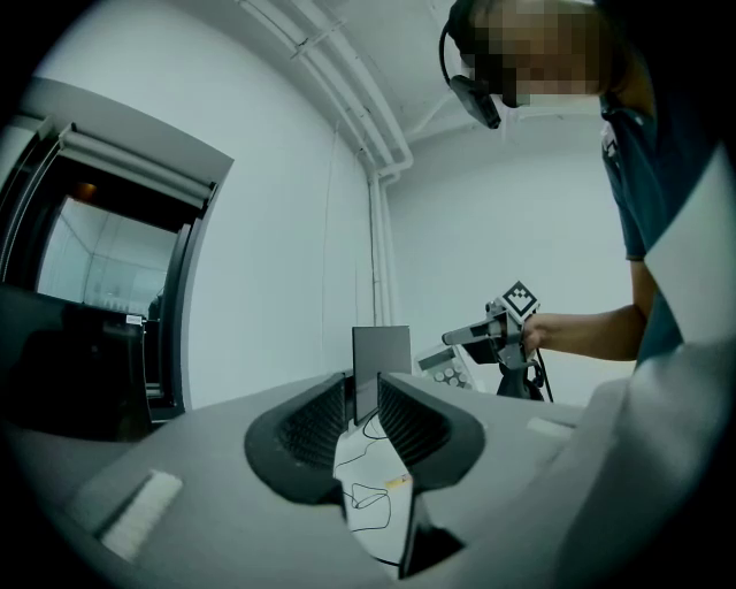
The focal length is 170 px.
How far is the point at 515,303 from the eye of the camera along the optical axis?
25.0cm

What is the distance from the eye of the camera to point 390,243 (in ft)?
5.192

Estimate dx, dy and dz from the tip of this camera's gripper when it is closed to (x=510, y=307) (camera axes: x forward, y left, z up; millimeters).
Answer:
(143, -240, 27)

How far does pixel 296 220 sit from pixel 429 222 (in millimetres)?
1283

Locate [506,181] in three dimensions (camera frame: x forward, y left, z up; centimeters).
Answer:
(124.7, -135.4, 109.3)

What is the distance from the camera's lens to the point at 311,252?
787mm

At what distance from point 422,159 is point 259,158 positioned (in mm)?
1896

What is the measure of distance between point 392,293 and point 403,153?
4.572 ft

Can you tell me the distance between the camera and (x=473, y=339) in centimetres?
29.1

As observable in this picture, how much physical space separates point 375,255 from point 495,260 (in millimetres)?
1014

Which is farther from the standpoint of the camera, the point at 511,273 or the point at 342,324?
the point at 511,273

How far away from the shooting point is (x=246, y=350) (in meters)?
0.463

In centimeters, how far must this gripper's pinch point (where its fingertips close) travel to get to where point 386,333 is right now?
73.8

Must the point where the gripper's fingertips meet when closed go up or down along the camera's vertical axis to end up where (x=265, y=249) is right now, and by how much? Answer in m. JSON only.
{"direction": "up", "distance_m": 0.214}

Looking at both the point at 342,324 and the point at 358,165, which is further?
the point at 358,165

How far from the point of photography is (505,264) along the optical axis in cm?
120.4

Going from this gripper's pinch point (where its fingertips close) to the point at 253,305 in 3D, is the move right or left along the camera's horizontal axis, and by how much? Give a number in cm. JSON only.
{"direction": "left", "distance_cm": 38.8}

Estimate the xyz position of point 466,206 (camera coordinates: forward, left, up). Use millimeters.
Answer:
(1407, -925, 814)

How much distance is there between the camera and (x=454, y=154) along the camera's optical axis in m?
1.532

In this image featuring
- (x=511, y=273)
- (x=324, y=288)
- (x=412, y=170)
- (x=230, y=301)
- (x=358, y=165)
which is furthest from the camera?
(x=412, y=170)

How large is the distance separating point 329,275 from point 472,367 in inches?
51.60

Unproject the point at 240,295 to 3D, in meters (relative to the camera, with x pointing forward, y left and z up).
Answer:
(0.474, 0.402, -0.008)

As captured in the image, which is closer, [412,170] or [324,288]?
[324,288]

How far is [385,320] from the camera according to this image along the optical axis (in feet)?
4.147

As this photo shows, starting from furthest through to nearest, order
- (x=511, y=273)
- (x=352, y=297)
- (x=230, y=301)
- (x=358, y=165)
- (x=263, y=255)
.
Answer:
(x=358, y=165)
(x=511, y=273)
(x=352, y=297)
(x=263, y=255)
(x=230, y=301)

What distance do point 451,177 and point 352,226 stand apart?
1.267 m

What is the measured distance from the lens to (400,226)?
167.4cm
